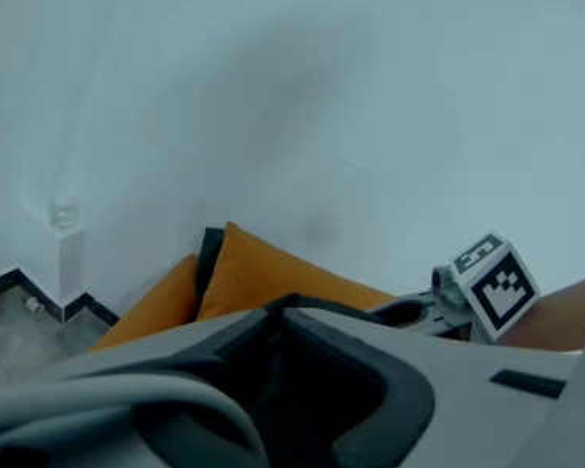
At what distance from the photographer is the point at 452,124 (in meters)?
0.523

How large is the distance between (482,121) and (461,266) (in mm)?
569

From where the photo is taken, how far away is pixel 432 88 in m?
0.492

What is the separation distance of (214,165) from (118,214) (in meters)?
0.350

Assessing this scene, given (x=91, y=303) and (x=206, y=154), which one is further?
(x=91, y=303)

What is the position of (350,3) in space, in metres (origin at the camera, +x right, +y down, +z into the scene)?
(0.159, -0.551, 0.412)

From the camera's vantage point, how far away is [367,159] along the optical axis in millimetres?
550

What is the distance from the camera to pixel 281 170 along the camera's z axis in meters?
0.558

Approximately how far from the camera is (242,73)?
18.76 inches

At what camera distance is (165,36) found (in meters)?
0.429

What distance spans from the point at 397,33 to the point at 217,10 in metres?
0.462

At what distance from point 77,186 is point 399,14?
1.057 metres

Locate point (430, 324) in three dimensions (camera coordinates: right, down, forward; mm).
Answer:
(135, 91, 217)

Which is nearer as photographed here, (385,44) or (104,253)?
(385,44)

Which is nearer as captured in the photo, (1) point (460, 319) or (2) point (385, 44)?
(1) point (460, 319)

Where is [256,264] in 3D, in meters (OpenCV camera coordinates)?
(-0.069, 0.061, 0.460)

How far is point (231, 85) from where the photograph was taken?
0.487 m

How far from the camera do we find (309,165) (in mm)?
554

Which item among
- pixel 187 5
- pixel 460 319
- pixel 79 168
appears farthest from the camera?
pixel 79 168

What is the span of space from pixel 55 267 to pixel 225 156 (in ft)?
2.242

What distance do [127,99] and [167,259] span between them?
0.473 m

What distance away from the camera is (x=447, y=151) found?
54.7cm

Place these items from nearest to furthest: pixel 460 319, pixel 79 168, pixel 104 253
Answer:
pixel 460 319, pixel 79 168, pixel 104 253
